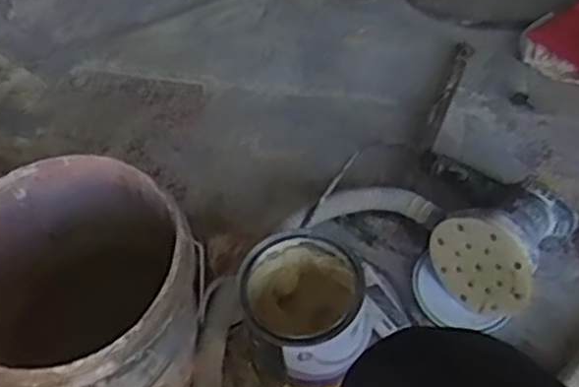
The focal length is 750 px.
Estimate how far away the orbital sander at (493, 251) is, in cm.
100.2
